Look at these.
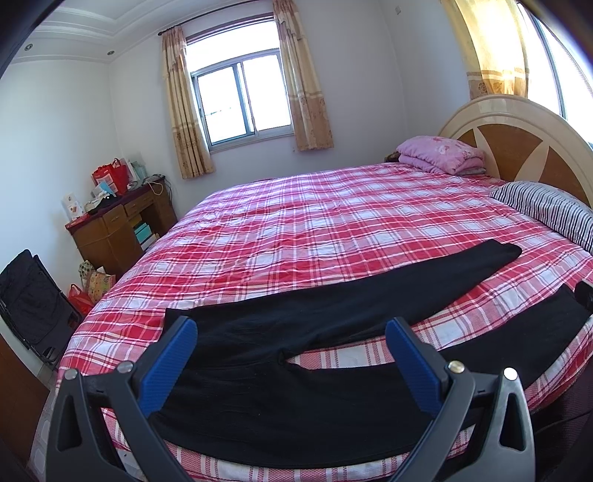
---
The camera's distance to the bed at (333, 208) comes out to 33.0 inches.
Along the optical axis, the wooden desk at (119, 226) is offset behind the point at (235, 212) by 20.2 inches.
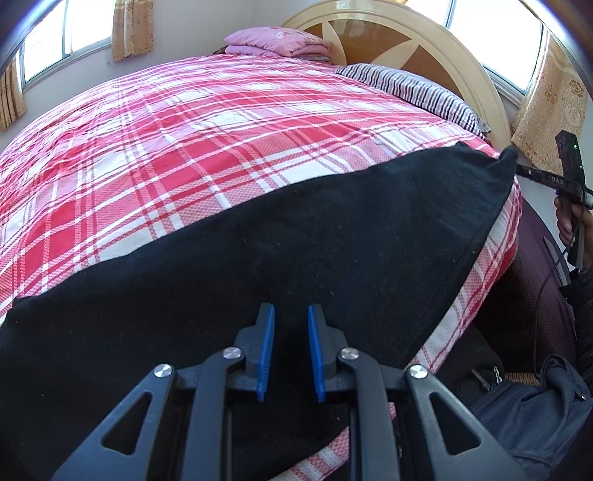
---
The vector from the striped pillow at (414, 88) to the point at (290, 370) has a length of 36.4 inches.
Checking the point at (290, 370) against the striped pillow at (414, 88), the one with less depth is the point at (290, 370).
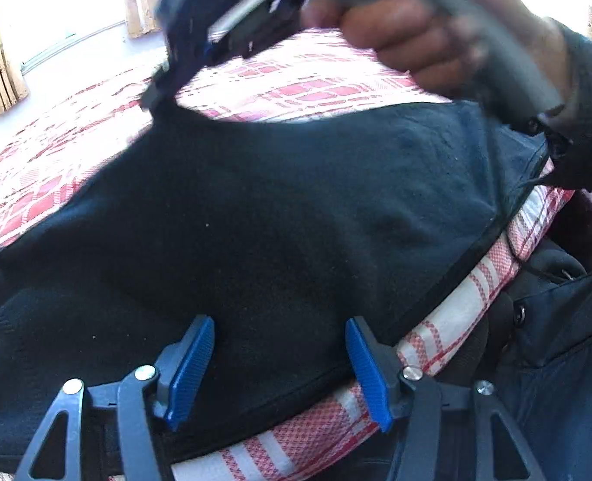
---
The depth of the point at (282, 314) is 4.5 inches.
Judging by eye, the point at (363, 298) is 4.8 inches from the camera.
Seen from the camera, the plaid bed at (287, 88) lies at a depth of 11.4 inches.
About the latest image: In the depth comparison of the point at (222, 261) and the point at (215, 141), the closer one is the point at (222, 261).
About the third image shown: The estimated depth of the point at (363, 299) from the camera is 4.8 inches.
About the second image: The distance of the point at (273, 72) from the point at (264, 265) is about 27.9 inches.
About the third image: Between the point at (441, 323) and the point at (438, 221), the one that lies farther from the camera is the point at (438, 221).
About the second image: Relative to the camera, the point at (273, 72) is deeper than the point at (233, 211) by 15.6 inches.
